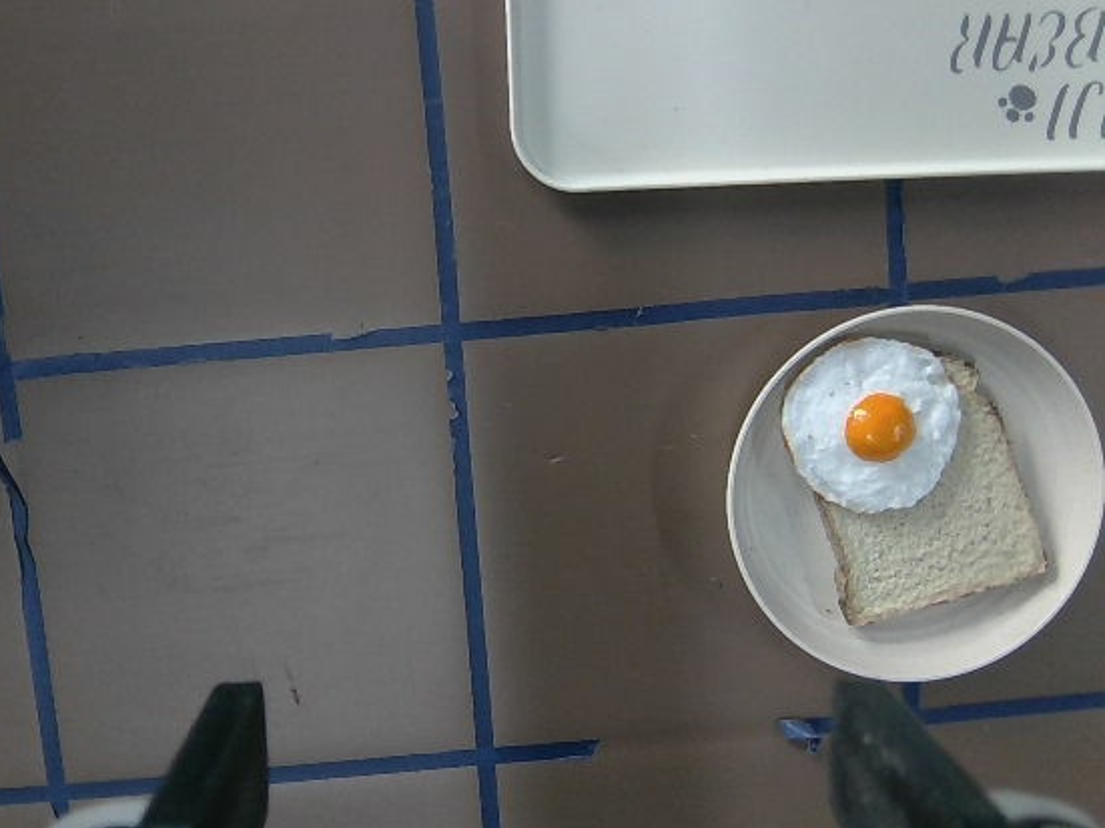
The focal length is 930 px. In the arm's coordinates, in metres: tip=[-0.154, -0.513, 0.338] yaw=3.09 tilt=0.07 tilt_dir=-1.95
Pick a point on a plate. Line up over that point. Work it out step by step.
Plate: at (787, 560)
Where the gripper would land: (484, 447)
Gap right in the picture ≈ 0.161 m
Gap up in the picture ≈ -0.064 m
Picture right, in the arm's axes = (cos(yaw), sin(yaw)) = (cos(3.09), sin(3.09)) = (-0.999, 0.052)
Picture up, in the arm's axes = (-sin(yaw), cos(yaw)) = (-0.052, -0.999)
Move = gap right × picture right + gap up × picture up = 0.161 × (-0.999, 0.052) + (-0.064) × (-0.052, -0.999) = (-0.158, 0.072) m
New position = tip + move = (-0.154, -0.513) + (-0.158, 0.072) = (-0.312, -0.441) m
Length of the move = √((-0.158)² + 0.072²) = 0.174 m
Lined up before moving (within 0.02 m)? 0.174 ≥ 0.02, so no
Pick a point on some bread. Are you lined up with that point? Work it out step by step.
Bread: at (969, 540)
Where the gripper would land: (484, 447)
Gap right in the picture ≈ 0.254 m
Gap up in the picture ≈ -0.053 m
Picture right, in the arm's axes = (cos(yaw), sin(yaw)) = (cos(3.09), sin(3.09)) = (-0.999, 0.052)
Picture up, in the arm's axes = (-sin(yaw), cos(yaw)) = (-0.052, -0.999)
Move = gap right × picture right + gap up × picture up = 0.254 × (-0.999, 0.052) + (-0.053) × (-0.052, -0.999) = (-0.251, 0.066) m
New position = tip + move = (-0.154, -0.513) + (-0.251, 0.066) = (-0.405, -0.447) m
Length of the move = √((-0.251)² + 0.066²) = 0.260 m
Lined up (within 0.02 m)? 0.260 ≥ 0.02, so no
